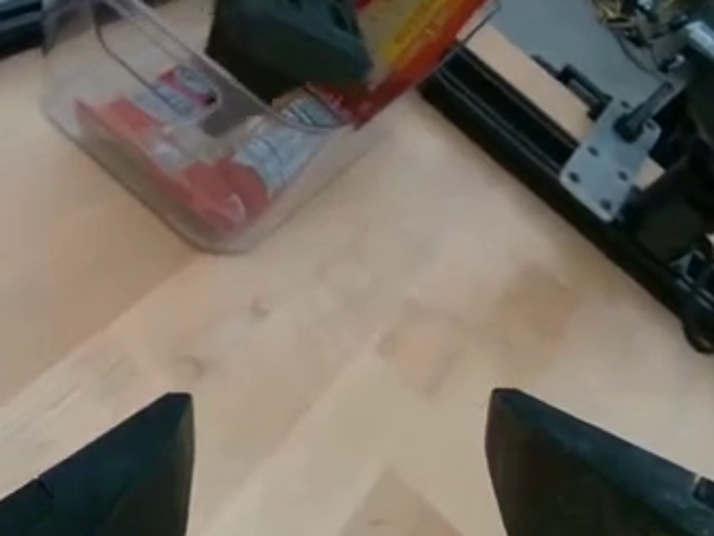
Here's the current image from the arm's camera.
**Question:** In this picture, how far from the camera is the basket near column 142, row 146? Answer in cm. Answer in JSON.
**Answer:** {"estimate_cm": 34.3}

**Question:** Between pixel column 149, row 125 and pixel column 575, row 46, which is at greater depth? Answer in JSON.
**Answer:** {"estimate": "pixel column 575, row 46"}

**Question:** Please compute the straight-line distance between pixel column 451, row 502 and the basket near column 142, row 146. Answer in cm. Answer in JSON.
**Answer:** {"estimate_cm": 23.3}

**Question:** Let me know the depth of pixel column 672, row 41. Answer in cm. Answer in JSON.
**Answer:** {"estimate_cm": 318.1}

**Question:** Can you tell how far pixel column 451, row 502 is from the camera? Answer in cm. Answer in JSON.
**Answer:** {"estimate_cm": 34.0}

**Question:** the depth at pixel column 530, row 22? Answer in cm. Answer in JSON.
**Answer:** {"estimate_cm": 289.9}

